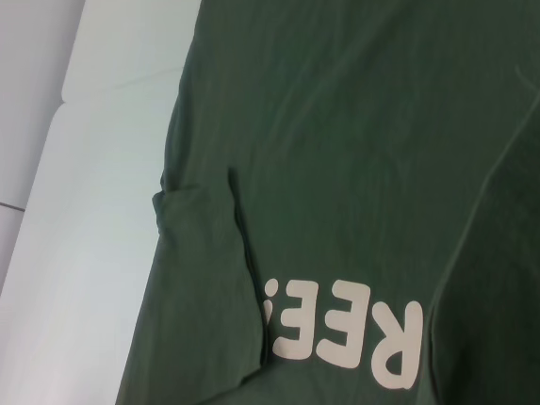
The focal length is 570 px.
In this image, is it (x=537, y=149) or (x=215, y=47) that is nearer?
(x=537, y=149)

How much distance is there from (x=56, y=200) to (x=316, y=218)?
1.478ft

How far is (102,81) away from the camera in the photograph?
0.743 m

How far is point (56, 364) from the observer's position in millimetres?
623

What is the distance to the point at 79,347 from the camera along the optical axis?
599 mm

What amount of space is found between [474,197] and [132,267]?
357 millimetres

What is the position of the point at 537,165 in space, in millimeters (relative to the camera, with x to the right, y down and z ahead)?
(143, -20, 306)

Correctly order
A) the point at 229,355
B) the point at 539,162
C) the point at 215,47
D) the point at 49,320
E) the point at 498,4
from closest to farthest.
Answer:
the point at 539,162
the point at 498,4
the point at 229,355
the point at 215,47
the point at 49,320

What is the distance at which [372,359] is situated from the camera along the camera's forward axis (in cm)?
34.5

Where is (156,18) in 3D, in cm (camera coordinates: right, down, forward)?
(-13.4, -21.9, 68.3)

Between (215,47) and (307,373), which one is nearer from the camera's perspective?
(307,373)

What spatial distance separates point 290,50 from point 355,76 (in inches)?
3.41

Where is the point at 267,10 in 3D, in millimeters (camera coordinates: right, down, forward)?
(-3, -176, 526)

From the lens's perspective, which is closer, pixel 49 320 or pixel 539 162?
pixel 539 162

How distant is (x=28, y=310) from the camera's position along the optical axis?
70.6 centimetres

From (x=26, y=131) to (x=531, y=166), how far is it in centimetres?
71.8

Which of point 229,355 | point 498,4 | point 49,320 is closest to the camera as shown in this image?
point 498,4

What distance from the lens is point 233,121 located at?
1.685ft

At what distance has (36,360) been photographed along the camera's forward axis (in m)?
0.657

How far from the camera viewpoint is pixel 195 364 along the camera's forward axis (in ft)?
1.490

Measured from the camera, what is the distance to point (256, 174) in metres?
0.470

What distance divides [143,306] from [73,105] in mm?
385

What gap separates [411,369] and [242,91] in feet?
0.961
